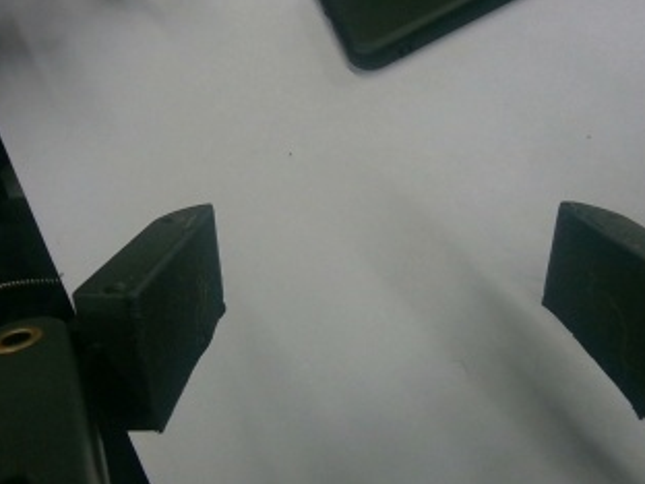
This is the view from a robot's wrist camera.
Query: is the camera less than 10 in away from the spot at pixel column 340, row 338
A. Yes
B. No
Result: A
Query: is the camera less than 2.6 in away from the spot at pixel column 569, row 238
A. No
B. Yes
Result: A
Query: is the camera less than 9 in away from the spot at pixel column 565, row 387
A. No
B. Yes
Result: B
